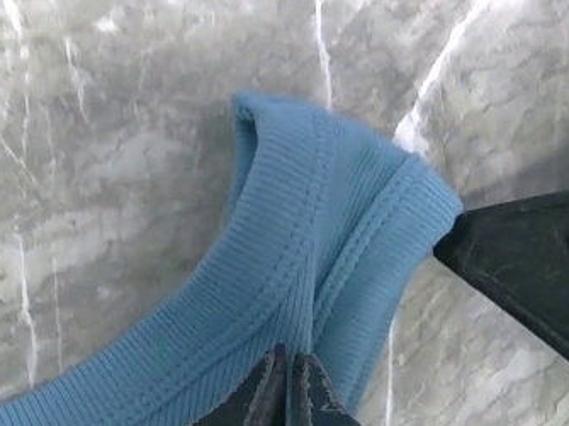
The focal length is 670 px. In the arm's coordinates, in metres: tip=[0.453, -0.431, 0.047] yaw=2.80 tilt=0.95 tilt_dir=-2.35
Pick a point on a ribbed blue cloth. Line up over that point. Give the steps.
Ribbed blue cloth: pixel (335, 211)
Spot straight below the gripper: (241, 351)
Gap right in the picture ≈ 0.016 m
Gap up in the picture ≈ 0.035 m
Picture right, in the arm's axes = (cos(yaw), sin(yaw)) = (cos(2.80), sin(2.80)) = (-0.942, 0.335)
Picture up, in the arm's axes = (-sin(yaw), cos(yaw)) = (-0.335, -0.942)
Move = gap right × picture right + gap up × picture up = 0.016 × (-0.942, 0.335) + 0.035 × (-0.335, -0.942) = (-0.027, -0.028) m
New position = tip + move = (0.453, -0.431) + (-0.027, -0.028) = (0.426, -0.459) m
Distance to move = √((-0.027)² + (-0.028)²) = 0.039 m
Lined up before moving (within 0.02 m)? 0.039 ≥ 0.02, so no
